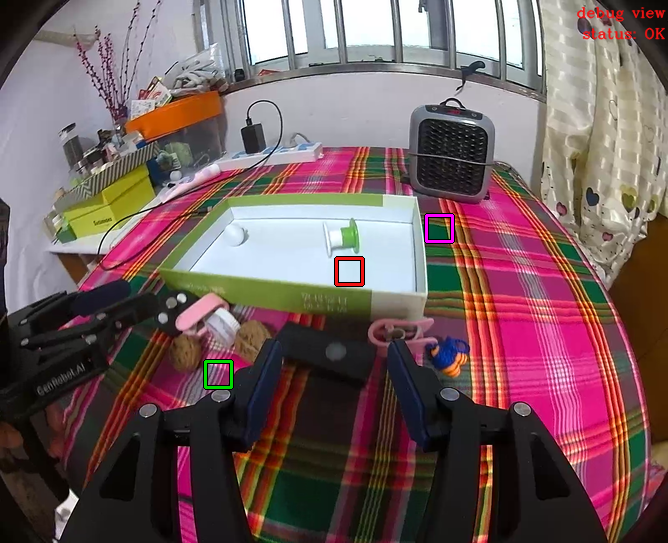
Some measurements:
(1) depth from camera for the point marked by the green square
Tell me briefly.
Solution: Roughly 16.9 centimeters from the viewpoint.
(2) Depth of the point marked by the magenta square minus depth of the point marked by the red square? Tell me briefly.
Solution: 4.5 centimeters.
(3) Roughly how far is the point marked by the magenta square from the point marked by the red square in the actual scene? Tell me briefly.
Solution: Close to 12.9 centimeters.
